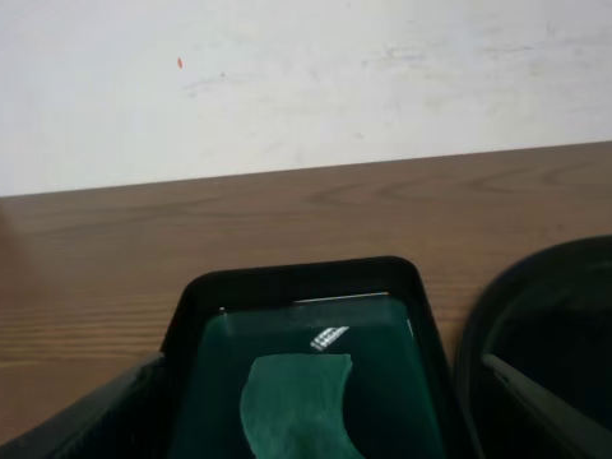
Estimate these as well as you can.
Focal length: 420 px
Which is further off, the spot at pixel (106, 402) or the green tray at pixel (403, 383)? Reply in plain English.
Of the spot at pixel (106, 402) and the green tray at pixel (403, 383), the more distant from the viewpoint is the green tray at pixel (403, 383).

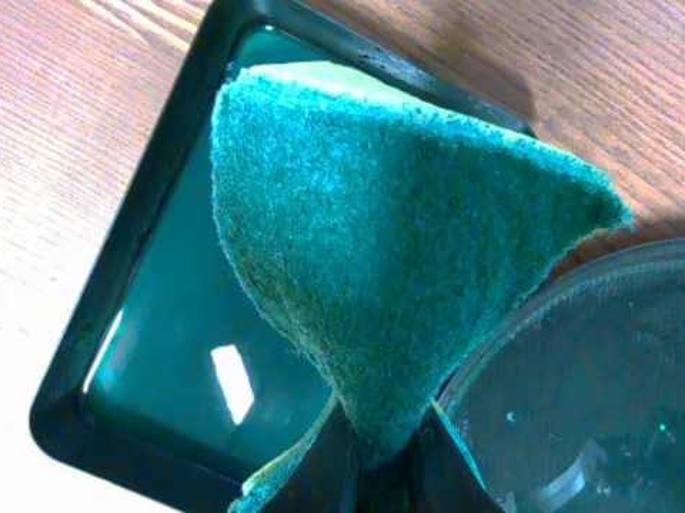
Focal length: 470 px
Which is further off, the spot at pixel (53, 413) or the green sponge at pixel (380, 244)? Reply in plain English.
Of the spot at pixel (53, 413) and the green sponge at pixel (380, 244), the more distant from the viewpoint is the spot at pixel (53, 413).

